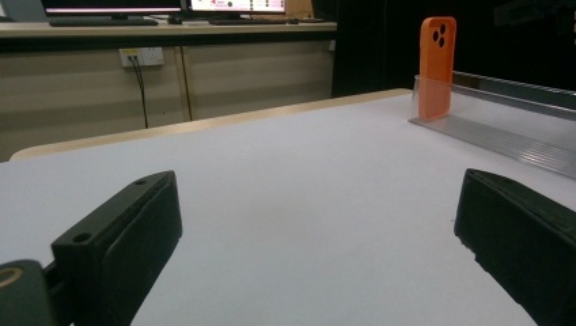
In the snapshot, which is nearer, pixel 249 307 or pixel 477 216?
pixel 477 216

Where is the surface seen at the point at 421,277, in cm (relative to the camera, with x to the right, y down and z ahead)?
(9.2, 7.9, 20.2)

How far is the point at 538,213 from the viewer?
0.065 m

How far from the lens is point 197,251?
0.722 feet

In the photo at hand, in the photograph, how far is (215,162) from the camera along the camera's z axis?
13.60 inches

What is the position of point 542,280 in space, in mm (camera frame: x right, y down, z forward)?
(55, 25, 64)

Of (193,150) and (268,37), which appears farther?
(268,37)

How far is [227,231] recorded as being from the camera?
241 millimetres

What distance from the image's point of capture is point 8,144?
1172 mm

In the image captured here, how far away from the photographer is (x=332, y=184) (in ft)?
1.012

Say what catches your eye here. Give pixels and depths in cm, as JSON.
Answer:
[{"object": "phone case", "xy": [436, 64], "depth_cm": 45.6}]

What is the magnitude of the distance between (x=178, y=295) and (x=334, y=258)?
109 mm

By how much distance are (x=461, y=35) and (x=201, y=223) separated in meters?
1.295

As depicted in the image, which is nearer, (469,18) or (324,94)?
(469,18)

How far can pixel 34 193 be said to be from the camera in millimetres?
283

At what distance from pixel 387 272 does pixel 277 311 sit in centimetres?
8.3

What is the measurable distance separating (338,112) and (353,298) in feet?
1.246

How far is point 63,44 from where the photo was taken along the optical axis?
1.112 m
